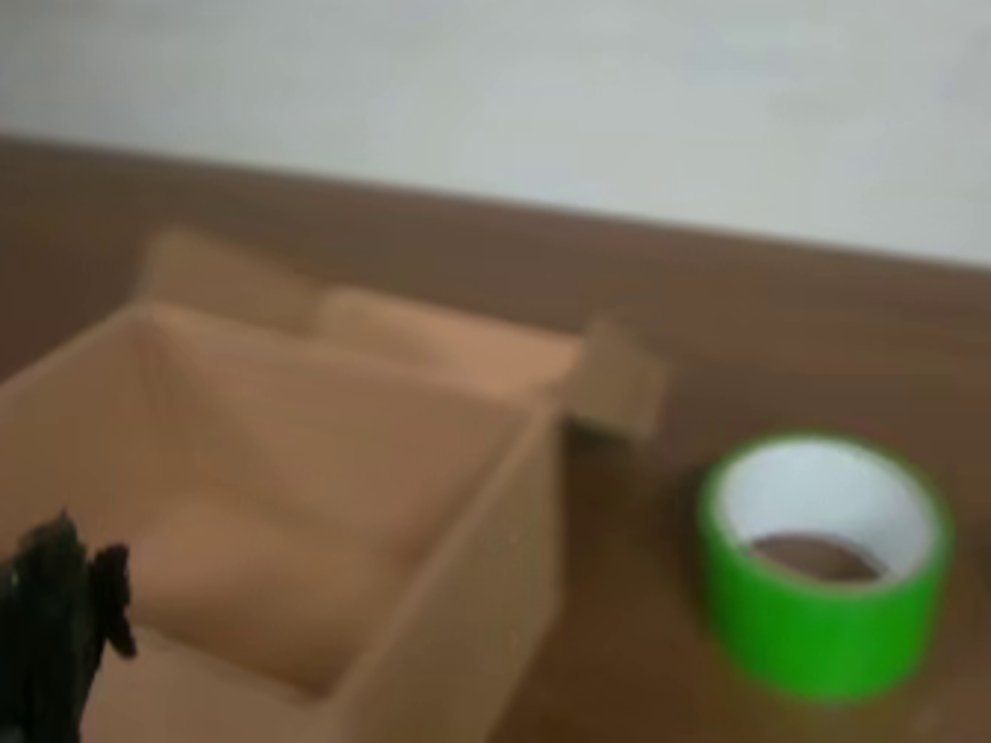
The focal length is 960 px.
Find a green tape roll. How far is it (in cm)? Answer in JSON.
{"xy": [830, 638], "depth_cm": 32.8}
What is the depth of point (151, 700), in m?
0.255
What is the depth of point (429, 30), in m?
0.682
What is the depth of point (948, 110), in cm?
59.2
